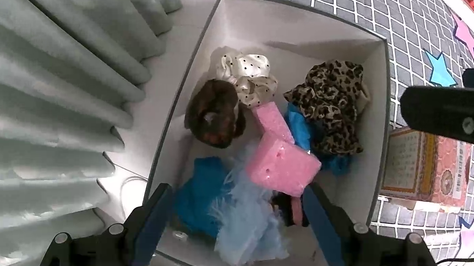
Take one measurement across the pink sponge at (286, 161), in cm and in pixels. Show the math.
Physical size ≈ 4.4 cm
Edge pixels: (271, 189), (295, 145)
Apparent size = √((295 − 271)² + (189 − 145)²) = 50 px
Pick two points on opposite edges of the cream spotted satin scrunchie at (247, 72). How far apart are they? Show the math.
Physical size ≈ 7.6 cm
Edge pixels: (228, 53), (272, 98)
Apparent size = √((272 − 228)² + (98 − 53)²) = 63 px
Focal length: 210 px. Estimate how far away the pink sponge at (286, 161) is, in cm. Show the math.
Depth = focal length × physical size / apparent size = 210 × 4.4 / 50 = 18.5 cm
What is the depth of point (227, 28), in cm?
26.6
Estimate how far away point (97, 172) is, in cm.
71.0
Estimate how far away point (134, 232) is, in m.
0.07
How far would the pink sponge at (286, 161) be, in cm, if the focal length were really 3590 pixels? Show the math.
Depth = focal length × physical size / apparent size = 3590 × 4.4 / 50 = 315.9 cm
